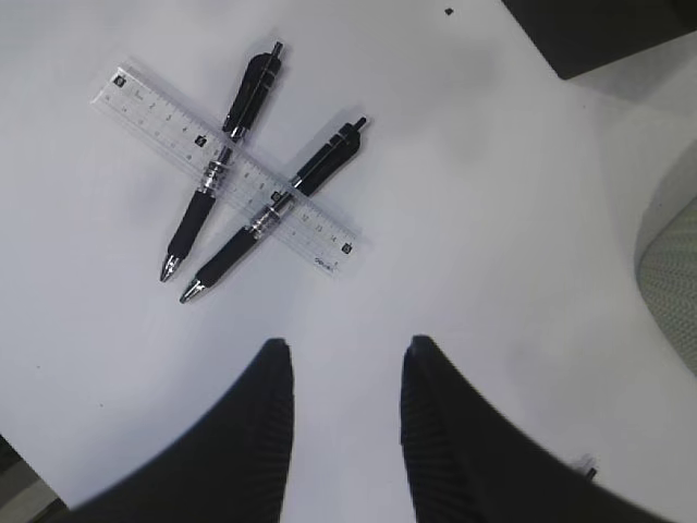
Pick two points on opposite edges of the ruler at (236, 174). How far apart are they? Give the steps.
True span ≈ 16.4 cm
Edges: (108, 79), (349, 258)
Span in the image = √((349 - 108)² + (258 - 79)²) = 300 px
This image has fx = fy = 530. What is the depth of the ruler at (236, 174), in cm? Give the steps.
Depth = focal length × true span / span in the image = 530 × 16.4 / 300 = 29.0 cm
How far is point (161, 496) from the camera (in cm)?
6.4
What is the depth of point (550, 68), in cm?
33.3
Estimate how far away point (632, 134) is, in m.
0.344
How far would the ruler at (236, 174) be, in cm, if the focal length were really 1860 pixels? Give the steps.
Depth = focal length × true span / span in the image = 1860 × 16.4 / 300 = 101.7 cm
